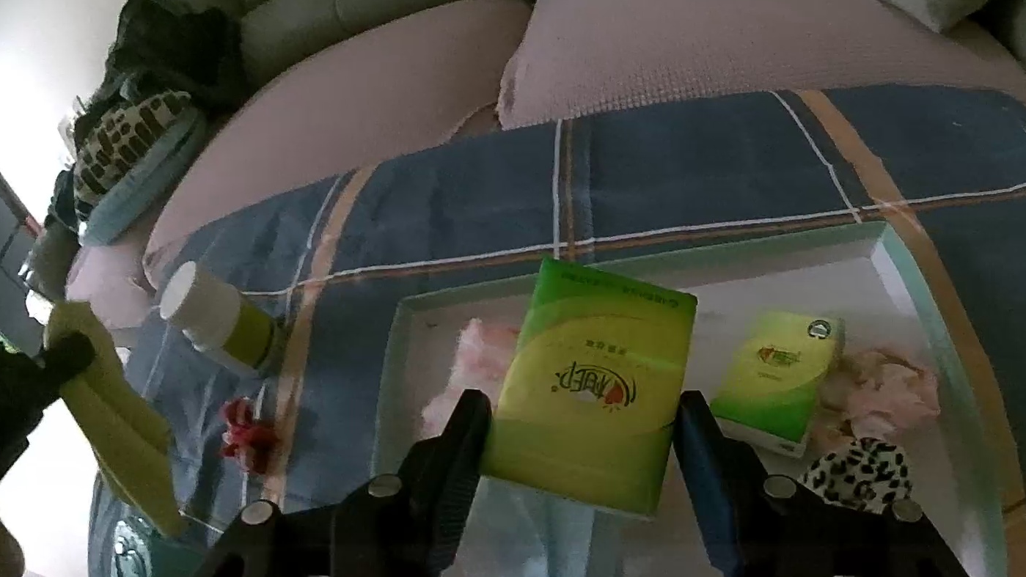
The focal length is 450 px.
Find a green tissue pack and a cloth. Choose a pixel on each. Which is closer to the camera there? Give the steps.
Green tissue pack: pixel (582, 424), depth ~ 10.8 cm
Cloth: pixel (643, 176), depth ~ 31.7 cm
Depths: 10.8 < 31.7
Answer: green tissue pack
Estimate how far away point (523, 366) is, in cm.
11.5
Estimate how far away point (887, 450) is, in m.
0.124
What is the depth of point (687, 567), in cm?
16.9
